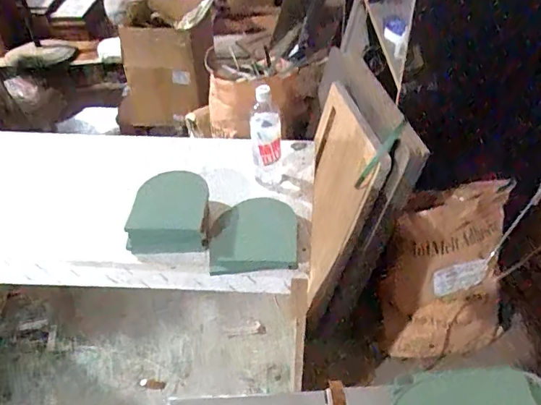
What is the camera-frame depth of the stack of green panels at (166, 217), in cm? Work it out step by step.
Edges: (129, 213), (205, 213)
Physical span parallel to the image plane ≈ 15.5 cm
Span in the image = 205 - 129 = 76 px
Focal length ≈ 480 px
Depth = focal length * physical span / span in the image = 480 * 15.5 / 76 = 97.9 cm
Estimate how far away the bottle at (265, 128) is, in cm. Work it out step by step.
Edges: (265, 84), (265, 184)
Physical span parallel to the image plane ≈ 21.2 cm
Span in the image = 184 - 84 = 100 px
Depth = focal length * physical span / span in the image = 480 * 21.2 / 100 = 101.8 cm
